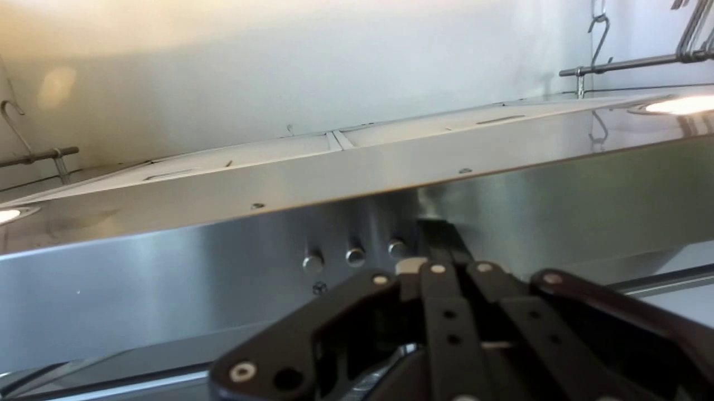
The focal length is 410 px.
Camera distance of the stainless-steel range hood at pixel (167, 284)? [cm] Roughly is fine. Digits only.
17
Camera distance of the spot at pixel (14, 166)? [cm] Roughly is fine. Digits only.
54
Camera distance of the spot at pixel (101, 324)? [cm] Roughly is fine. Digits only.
17
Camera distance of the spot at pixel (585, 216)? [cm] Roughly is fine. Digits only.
18
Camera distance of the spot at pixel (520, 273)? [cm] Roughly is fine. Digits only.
18
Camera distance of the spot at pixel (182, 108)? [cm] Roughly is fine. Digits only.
61
